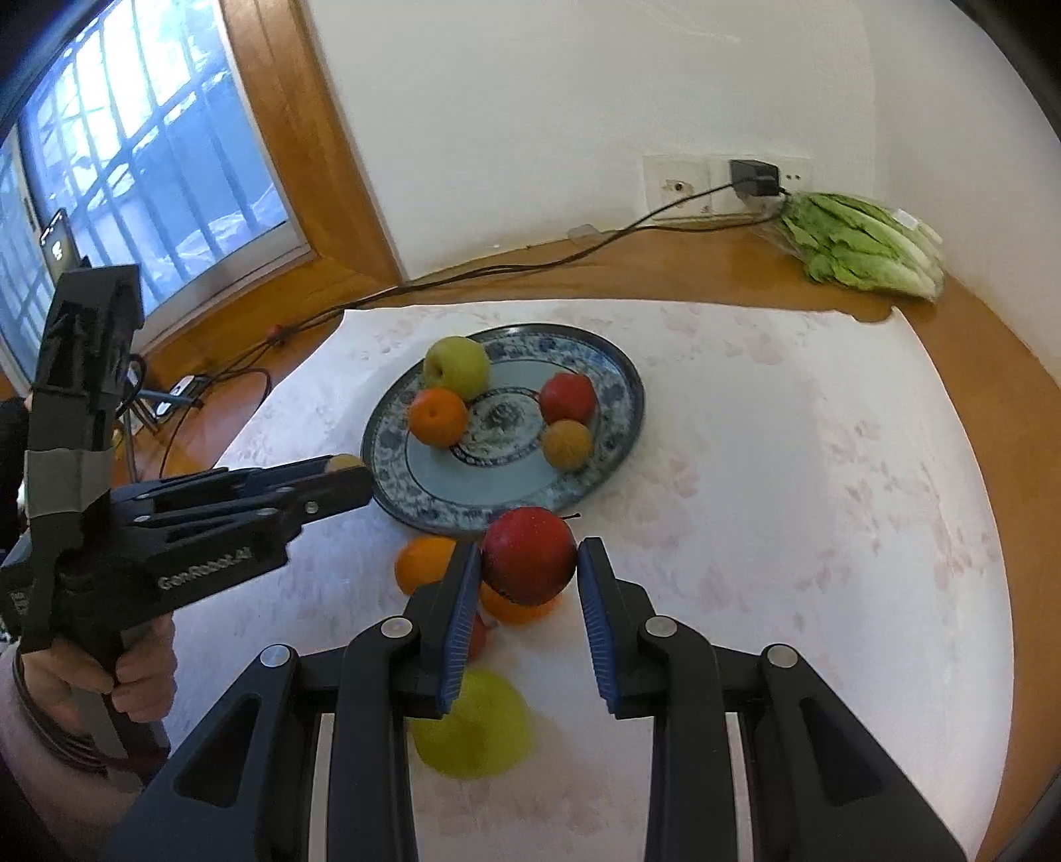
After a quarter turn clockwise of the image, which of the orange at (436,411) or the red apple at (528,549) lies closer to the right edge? the orange
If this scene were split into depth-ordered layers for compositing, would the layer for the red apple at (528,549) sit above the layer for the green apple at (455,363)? yes
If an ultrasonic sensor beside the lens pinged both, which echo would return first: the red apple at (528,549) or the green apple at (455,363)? the red apple
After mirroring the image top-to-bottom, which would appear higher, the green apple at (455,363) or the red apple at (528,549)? the red apple
